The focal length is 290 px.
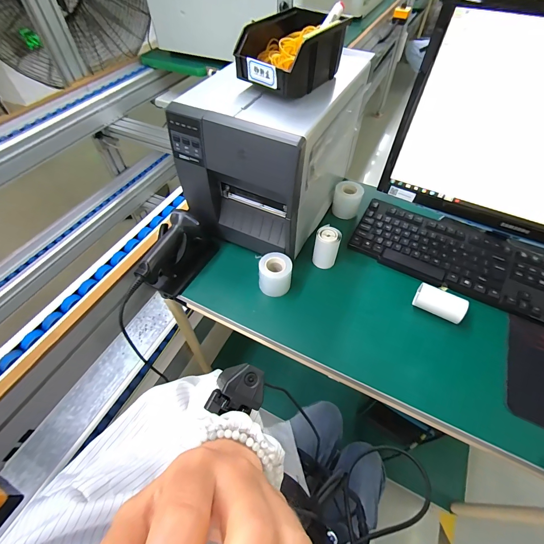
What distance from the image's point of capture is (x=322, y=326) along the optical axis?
54.6 cm

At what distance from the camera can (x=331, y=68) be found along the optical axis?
19.32 inches

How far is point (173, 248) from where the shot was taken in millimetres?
532

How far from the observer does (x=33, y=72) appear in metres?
1.183

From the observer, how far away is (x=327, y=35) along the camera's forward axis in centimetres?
43.4

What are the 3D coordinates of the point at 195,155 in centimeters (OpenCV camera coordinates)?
(-12.6, -19.0, 48.1)

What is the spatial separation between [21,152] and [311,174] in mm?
854

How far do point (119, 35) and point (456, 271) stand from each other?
5.819 ft

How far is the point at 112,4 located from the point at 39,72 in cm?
46.2

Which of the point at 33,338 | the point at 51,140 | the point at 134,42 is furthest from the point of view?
the point at 134,42

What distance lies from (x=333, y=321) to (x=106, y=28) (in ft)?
5.495

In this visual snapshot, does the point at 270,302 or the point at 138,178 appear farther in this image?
the point at 138,178

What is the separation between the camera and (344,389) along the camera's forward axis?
37.27 inches

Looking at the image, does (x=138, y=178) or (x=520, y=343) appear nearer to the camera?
(x=520, y=343)

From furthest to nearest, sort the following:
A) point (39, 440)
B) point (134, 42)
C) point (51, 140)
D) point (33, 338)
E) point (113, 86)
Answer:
1. point (134, 42)
2. point (113, 86)
3. point (51, 140)
4. point (39, 440)
5. point (33, 338)

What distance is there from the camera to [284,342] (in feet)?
1.814

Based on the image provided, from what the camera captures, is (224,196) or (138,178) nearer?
(224,196)

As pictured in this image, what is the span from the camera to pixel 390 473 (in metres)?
0.744

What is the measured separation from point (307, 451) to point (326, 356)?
232 mm

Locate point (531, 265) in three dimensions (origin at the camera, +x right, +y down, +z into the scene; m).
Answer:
(0.487, -0.013, 0.554)

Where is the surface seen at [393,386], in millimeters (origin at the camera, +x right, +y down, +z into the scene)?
(199, 188, 485)

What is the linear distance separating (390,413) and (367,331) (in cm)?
48.7

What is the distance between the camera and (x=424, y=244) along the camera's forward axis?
23.65 inches
